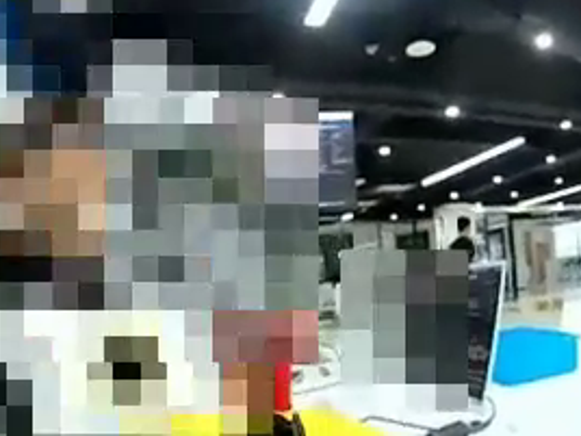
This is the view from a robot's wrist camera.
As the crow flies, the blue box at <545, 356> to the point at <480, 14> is 11 feet.
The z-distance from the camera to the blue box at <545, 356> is 3 feet.
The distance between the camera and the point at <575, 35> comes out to 11 feet.
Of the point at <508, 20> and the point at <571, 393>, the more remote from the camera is the point at <508, 20>.
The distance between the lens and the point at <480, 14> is 11 feet.
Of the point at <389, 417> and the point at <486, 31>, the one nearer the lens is the point at <389, 417>.
